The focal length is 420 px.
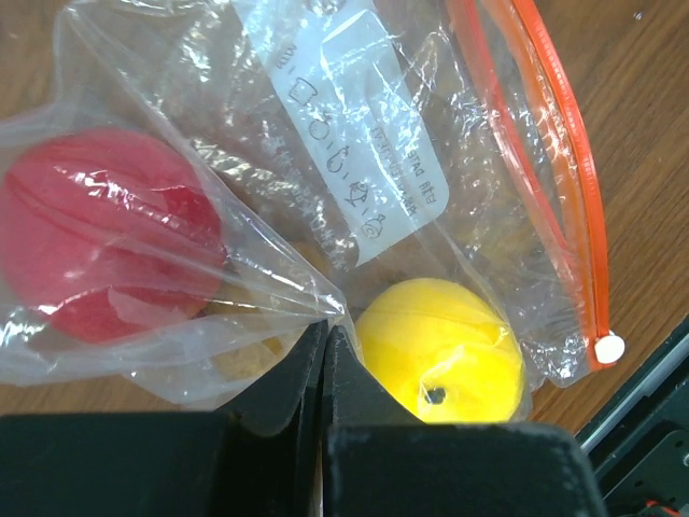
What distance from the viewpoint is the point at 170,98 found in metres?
0.173

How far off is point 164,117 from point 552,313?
0.704 feet

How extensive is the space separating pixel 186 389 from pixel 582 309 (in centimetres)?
20.9

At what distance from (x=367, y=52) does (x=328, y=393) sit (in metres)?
0.148

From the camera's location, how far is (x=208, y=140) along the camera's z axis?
18.0 cm

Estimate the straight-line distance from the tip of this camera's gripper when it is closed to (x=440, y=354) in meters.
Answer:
0.045

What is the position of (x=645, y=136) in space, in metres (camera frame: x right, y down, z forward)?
(0.150, -0.064, 0.212)

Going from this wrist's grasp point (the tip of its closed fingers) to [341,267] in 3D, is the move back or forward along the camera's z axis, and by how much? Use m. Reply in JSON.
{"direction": "forward", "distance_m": 0.060}

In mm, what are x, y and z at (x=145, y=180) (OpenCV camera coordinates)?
(-73, -29, 148)

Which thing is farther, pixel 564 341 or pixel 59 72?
pixel 564 341

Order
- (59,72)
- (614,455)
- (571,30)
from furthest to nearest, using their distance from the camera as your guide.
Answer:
(614,455)
(571,30)
(59,72)

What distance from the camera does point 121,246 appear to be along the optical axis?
0.484 feet

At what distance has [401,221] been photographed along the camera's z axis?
0.203 metres

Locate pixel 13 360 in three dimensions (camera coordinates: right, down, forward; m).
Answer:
(-0.160, 0.047, 0.196)

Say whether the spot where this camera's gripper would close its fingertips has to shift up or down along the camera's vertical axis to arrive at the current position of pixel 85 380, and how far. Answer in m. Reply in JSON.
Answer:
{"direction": "down", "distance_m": 0.037}

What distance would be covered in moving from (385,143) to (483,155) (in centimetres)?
4.9

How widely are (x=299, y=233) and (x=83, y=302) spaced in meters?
0.092

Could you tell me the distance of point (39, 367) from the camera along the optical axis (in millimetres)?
202

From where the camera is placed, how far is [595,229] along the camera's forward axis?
192 mm

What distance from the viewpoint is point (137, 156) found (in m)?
0.150

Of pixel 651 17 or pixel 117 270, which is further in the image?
pixel 651 17

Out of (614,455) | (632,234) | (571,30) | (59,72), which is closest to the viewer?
(59,72)

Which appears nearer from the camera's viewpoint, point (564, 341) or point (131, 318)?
point (131, 318)

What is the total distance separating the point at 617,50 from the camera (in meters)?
0.194

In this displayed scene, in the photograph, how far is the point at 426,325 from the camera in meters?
0.168

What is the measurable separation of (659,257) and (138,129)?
0.282m

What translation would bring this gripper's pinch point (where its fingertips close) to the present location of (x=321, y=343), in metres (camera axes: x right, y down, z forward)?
(0.000, -0.001, -0.027)
